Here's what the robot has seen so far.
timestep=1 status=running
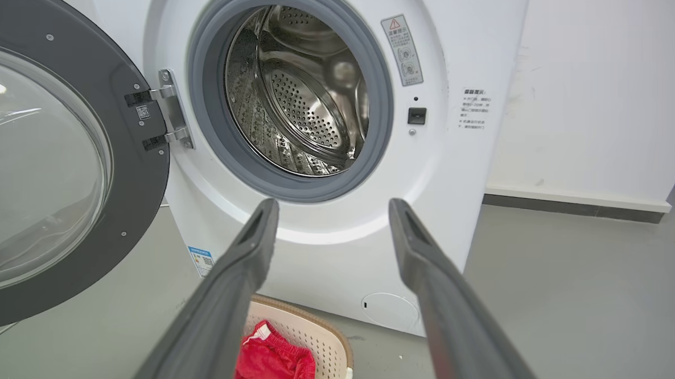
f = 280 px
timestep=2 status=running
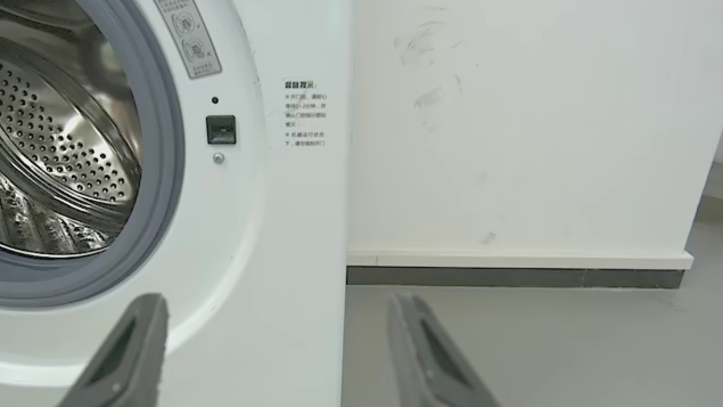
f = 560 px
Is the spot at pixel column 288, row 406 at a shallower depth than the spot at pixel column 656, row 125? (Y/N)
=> Y
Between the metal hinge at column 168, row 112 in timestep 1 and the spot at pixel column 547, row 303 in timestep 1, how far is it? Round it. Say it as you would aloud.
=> Ninety-two centimetres
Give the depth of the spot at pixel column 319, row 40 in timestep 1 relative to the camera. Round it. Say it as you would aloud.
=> Seventy-one centimetres
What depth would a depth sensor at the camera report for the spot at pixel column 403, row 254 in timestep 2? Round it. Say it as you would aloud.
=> One hundred twelve centimetres
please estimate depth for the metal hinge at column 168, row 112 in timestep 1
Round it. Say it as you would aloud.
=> Forty-eight centimetres
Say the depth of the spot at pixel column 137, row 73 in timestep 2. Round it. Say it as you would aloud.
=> Forty-one centimetres
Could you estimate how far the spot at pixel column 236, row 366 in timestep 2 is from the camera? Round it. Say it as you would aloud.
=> Fifty centimetres
